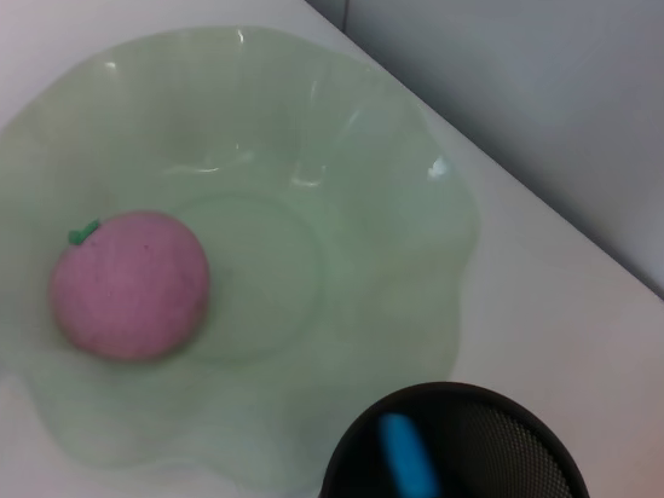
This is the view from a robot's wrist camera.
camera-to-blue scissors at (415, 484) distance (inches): 9
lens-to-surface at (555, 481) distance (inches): 9
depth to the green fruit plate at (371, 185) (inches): 14
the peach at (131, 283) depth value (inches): 11
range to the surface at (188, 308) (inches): 12
